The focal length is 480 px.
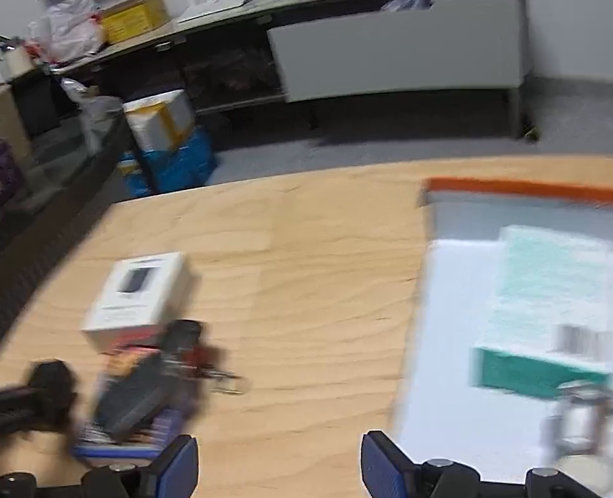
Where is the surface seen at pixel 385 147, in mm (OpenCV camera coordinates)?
(222, -287, 1322)

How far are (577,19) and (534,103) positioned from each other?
0.35 m

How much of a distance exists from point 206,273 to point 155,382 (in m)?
0.13

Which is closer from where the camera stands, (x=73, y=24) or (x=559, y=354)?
(x=559, y=354)

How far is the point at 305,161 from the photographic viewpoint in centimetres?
135.1

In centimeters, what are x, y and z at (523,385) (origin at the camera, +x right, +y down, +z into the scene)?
(10.7, 6.3, 21.2)

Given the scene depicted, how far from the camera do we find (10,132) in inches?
21.58

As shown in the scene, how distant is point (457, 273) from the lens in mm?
301

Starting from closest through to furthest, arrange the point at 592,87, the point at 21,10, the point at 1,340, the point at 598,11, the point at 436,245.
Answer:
the point at 436,245
the point at 1,340
the point at 598,11
the point at 592,87
the point at 21,10

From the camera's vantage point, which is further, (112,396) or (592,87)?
(592,87)

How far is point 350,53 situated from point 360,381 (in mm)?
1040

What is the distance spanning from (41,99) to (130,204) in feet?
1.03

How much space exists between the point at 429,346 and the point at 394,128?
4.063 feet

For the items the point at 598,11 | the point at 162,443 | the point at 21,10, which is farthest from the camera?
the point at 21,10

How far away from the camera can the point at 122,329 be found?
294 mm

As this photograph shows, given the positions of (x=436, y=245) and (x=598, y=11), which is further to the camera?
(x=598, y=11)

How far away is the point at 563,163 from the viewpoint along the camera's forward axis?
1.293 feet

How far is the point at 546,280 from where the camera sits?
236 millimetres

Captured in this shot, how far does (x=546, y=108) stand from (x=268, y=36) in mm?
890

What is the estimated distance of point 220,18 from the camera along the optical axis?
1.23 m

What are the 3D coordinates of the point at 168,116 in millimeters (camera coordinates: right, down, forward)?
(-363, -367, 1237)

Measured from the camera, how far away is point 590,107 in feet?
4.44

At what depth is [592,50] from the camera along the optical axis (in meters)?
1.32
